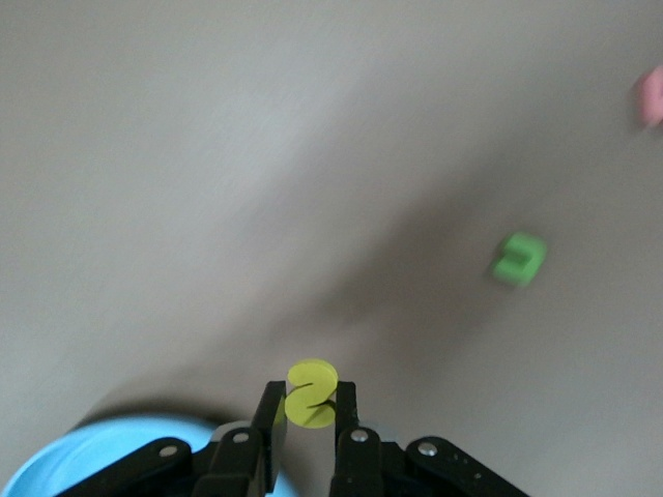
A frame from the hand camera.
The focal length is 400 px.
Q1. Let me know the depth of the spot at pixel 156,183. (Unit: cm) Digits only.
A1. 22.9

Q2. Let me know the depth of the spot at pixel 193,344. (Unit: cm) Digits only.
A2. 25.1

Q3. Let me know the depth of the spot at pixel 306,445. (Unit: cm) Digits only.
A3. 26.8

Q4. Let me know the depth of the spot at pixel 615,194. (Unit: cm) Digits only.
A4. 23.3

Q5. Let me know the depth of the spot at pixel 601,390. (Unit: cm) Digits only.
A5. 26.2

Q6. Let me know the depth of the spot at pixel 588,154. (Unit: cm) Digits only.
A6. 22.8

